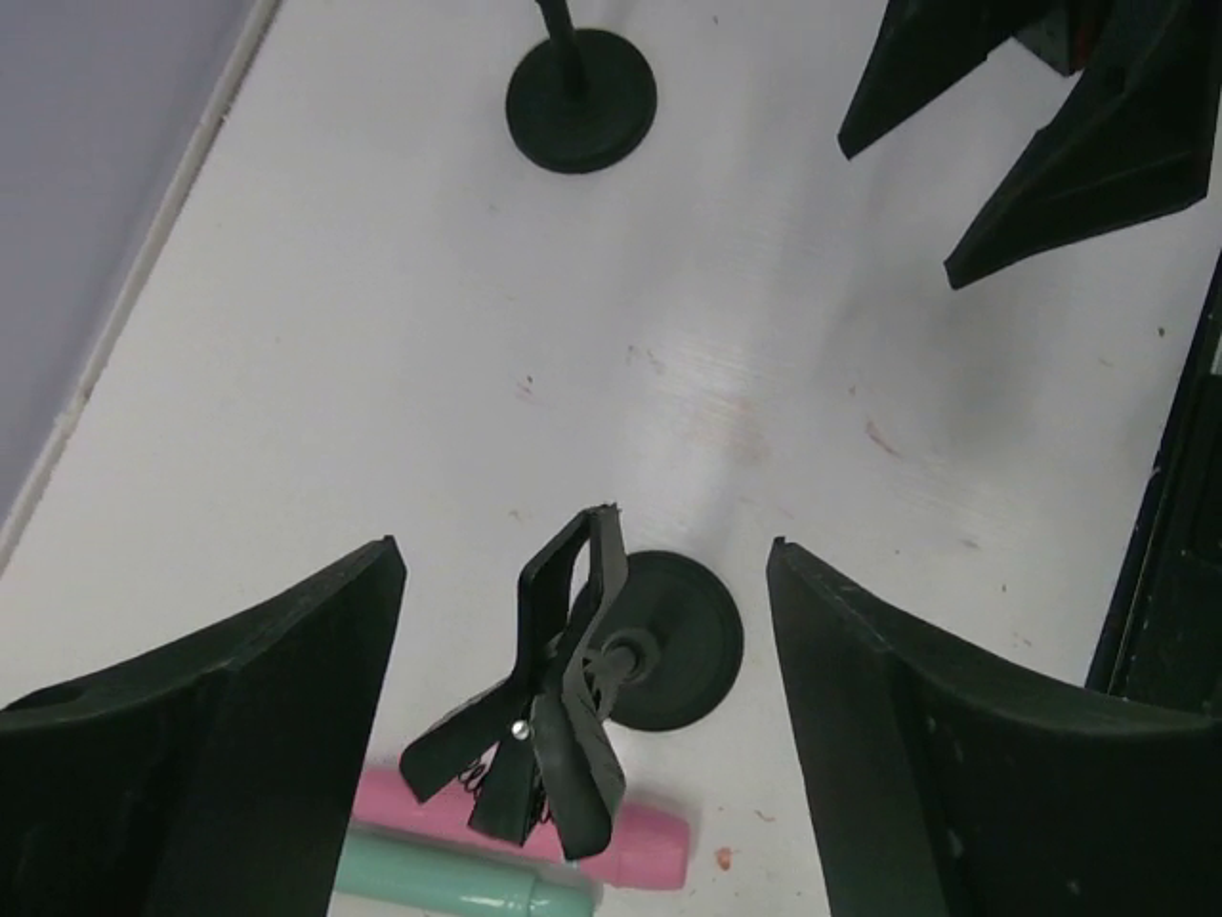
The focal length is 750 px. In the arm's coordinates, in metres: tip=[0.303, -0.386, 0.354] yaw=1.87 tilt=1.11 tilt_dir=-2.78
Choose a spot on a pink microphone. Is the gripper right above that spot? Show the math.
Pink microphone: at (646, 854)
Spot straight below the gripper: (601, 571)
Error right in the image ≈ -0.017 m (as if seen from straight overhead; perspective puts the point's pixel right of the landing spot)
Error up in the image ≈ -0.131 m
Image right, in the arm's axes = (cos(yaw), sin(yaw)) = (cos(1.87), sin(1.87)) = (-0.295, 0.956)
Image up, in the arm's axes = (-sin(yaw), cos(yaw)) = (-0.956, -0.295)
Move = error right × image right + error up × image up = -0.017 × (-0.295, 0.956) + (-0.131) × (-0.956, -0.295) = (0.130, 0.022) m
Goal = tip + move = (0.303, -0.386) + (0.130, 0.022) = (0.433, -0.364) m
Distance to move = √(0.130² + 0.022²) = 0.132 m
Lined up (within 0.02 m)? 0.132 ≥ 0.02, so no
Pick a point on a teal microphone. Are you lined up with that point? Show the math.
Teal microphone: at (392, 870)
Spot straight below the gripper: (601, 571)
Error right in the image ≈ -0.169 m
Error up in the image ≈ -0.147 m
Image right, in the arm's axes = (cos(yaw), sin(yaw)) = (cos(1.87), sin(1.87)) = (-0.295, 0.956)
Image up, in the arm's axes = (-sin(yaw), cos(yaw)) = (-0.956, -0.295)
Move = error right × image right + error up × image up = -0.169 × (-0.295, 0.956) + (-0.147) × (-0.956, -0.295) = (0.190, -0.118) m
Goal = tip + move = (0.303, -0.386) + (0.190, -0.118) = (0.493, -0.504) m
Distance to move = √(0.190² + (-0.118)²) = 0.224 m
Lined up (within 0.02 m)? 0.224 ≥ 0.02, so no
